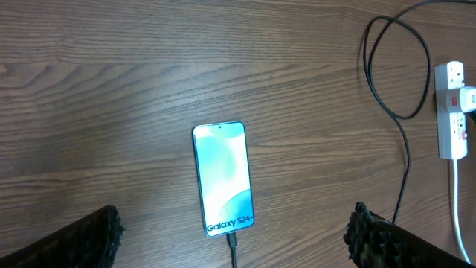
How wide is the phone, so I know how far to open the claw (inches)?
2.9 inches
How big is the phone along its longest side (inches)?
6.2 inches
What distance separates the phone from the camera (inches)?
13.3 inches
